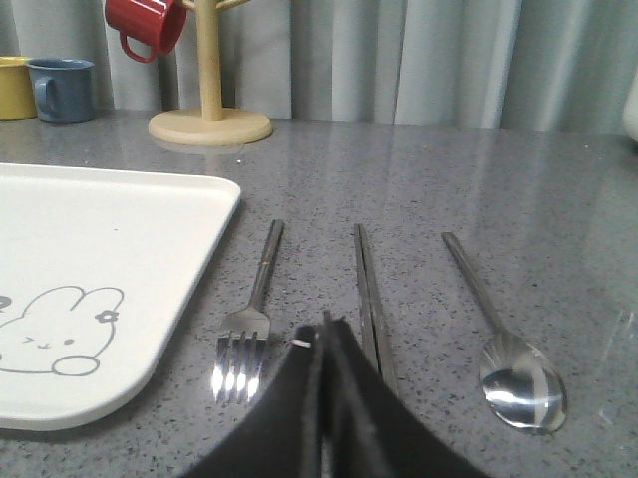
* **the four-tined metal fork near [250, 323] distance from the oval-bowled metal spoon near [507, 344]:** 13.1 cm
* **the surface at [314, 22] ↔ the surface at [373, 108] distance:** 13.7 cm
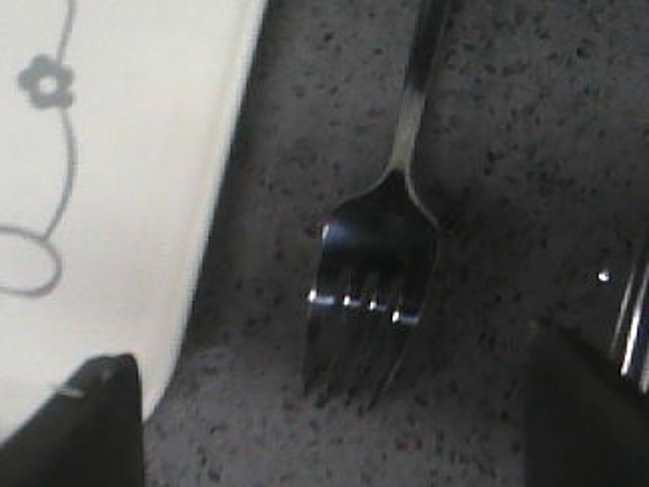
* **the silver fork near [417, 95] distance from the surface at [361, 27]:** 1.9 cm
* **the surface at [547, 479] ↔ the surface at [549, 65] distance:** 12.3 cm
